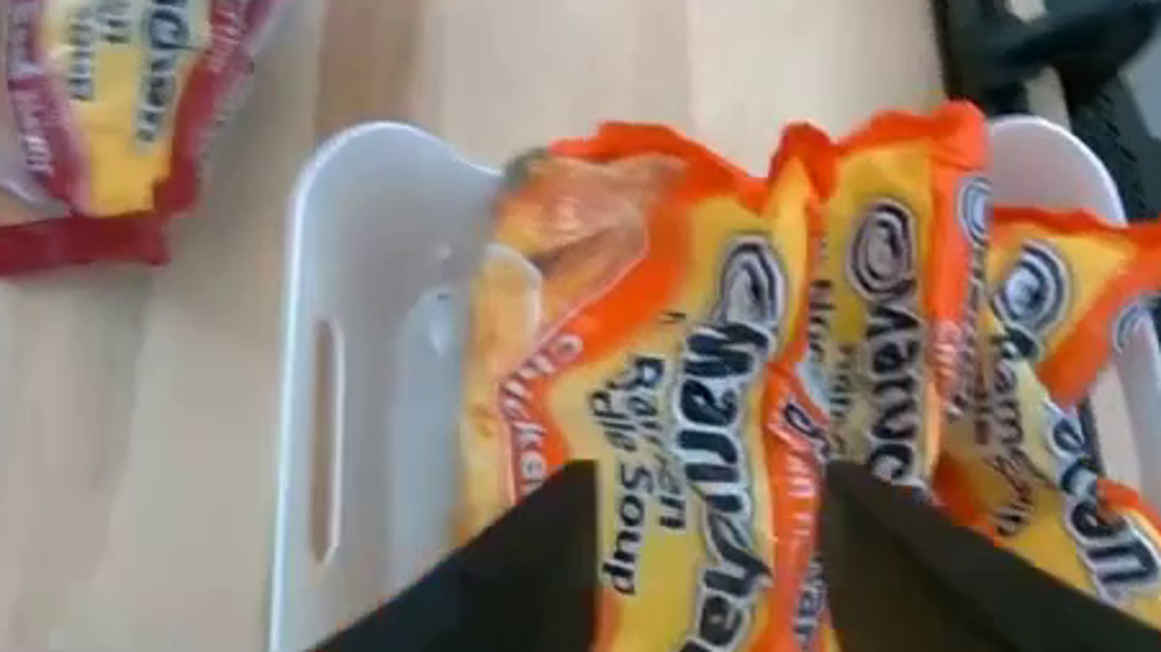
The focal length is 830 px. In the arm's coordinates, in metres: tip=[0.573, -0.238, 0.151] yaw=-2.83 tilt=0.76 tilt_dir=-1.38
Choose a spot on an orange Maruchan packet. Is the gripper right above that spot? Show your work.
Orange Maruchan packet: at (1077, 270)
Where the gripper would land: (657, 563)
Error right in the picture ≈ 0.096 m
Error up in the picture ≈ 0.066 m
Picture right, in the arm's axes = (cos(yaw), sin(yaw)) = (cos(-2.83), sin(-2.83)) = (-0.952, -0.307)
Picture up, in the arm's axes = (-sin(yaw), cos(yaw)) = (0.307, -0.952)
Move = error right · picture right + error up · picture up = 0.096 · (-0.952, -0.307) + 0.066 · (0.307, -0.952) = (-0.071, -0.092) m
Goal = tip + move = (0.573, -0.238) + (-0.071, -0.092) = (0.502, -0.330) m
Distance to move = √((-0.071)² + (-0.092)²) = 0.116 m
Lined up (within 0.02 m)? 0.116 ≥ 0.02, so no
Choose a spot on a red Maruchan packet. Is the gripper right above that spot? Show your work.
Red Maruchan packet: at (106, 70)
Where the gripper would land: (657, 563)
Error right in the picture ≈ -0.147 m
Error up in the picture ≈ 0.136 m
Picture right, in the arm's axes = (cos(yaw), sin(yaw)) = (cos(-2.83), sin(-2.83)) = (-0.952, -0.307)
Picture up, in the arm's axes = (-sin(yaw), cos(yaw)) = (0.307, -0.952)
Move = error right · picture right + error up · picture up = -0.147 · (-0.952, -0.307) + 0.136 · (0.307, -0.952) = (0.182, -0.084) m
Goal = tip + move = (0.573, -0.238) + (0.182, -0.084) = (0.755, -0.322) m
Distance to move = √(0.182² + (-0.084)²) = 0.200 m
Lined up (within 0.02 m)? 0.200 ≥ 0.02, so no
